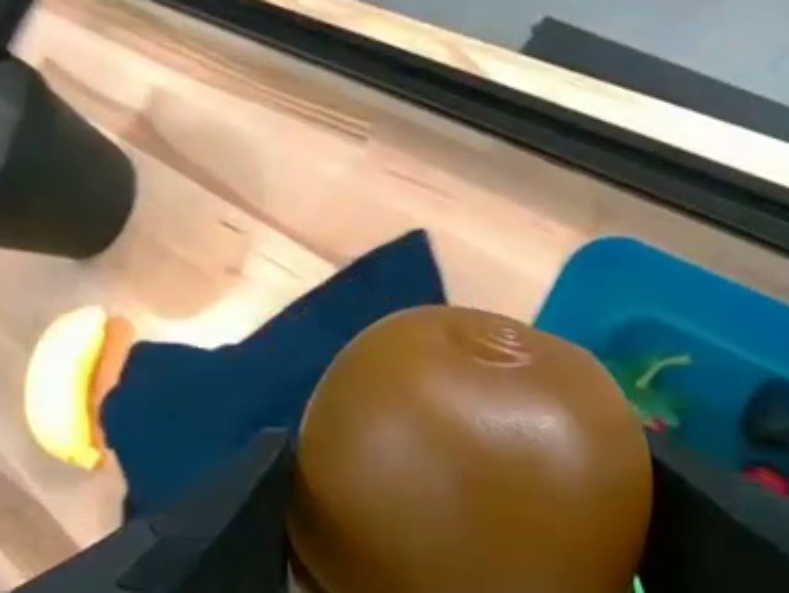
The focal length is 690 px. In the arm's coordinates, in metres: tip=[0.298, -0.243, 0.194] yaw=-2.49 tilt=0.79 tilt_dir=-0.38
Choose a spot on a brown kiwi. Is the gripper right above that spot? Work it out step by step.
Brown kiwi: at (474, 515)
Going straight down, the gripper lands at: (465, 460)
Gap right in the picture ≈ 0.011 m
Gap up in the picture ≈ -0.010 m
Picture right, in the arm's axes = (cos(yaw), sin(yaw)) = (cos(-2.49), sin(-2.49)) = (-0.795, -0.606)
Picture up, in the arm's axes = (-sin(yaw), cos(yaw)) = (0.606, -0.795)
Move = gap right · picture right + gap up · picture up = 0.011 · (-0.795, -0.606) + (-0.010) · (0.606, -0.795) = (-0.015, 0.001) m
Target = tip + move = (0.298, -0.243) + (-0.015, 0.001) = (0.283, -0.242) m
Distance to move = √((-0.015)² + 0.001²) = 0.015 m
Lined up (within 0.02 m)? 0.015 < 0.02, so yes
